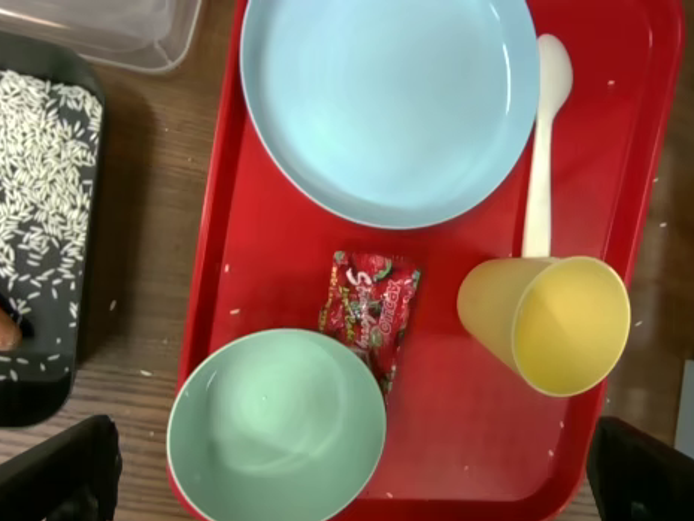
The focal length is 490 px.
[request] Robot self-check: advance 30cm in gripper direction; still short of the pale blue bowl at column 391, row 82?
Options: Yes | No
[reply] No
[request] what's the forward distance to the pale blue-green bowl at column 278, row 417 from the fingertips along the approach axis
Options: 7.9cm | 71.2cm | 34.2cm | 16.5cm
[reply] 16.5cm
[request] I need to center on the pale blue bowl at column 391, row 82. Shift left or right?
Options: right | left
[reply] right
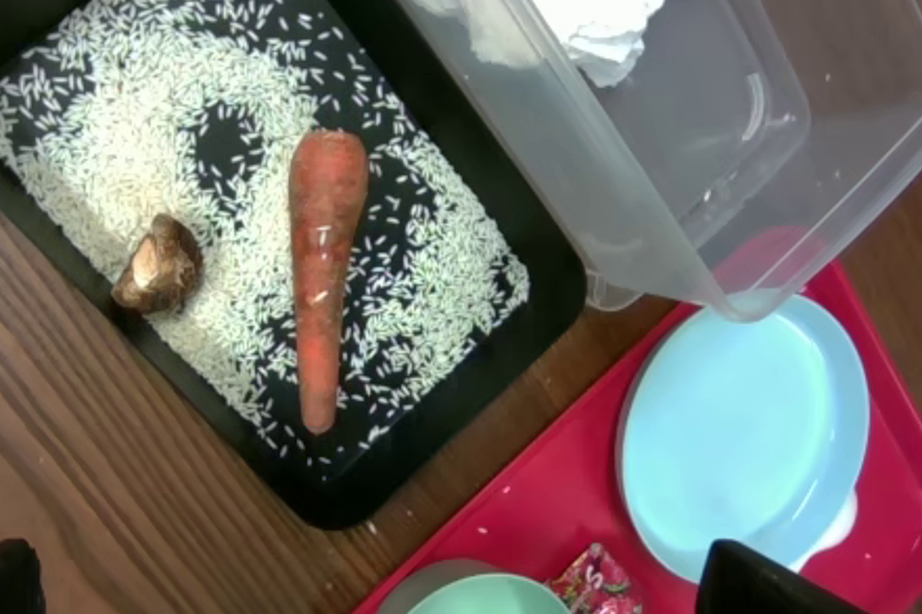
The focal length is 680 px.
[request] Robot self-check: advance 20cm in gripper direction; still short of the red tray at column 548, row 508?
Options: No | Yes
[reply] Yes
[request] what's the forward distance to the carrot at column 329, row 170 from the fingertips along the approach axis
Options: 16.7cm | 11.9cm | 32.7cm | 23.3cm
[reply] 23.3cm
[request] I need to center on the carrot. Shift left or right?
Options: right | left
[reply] left
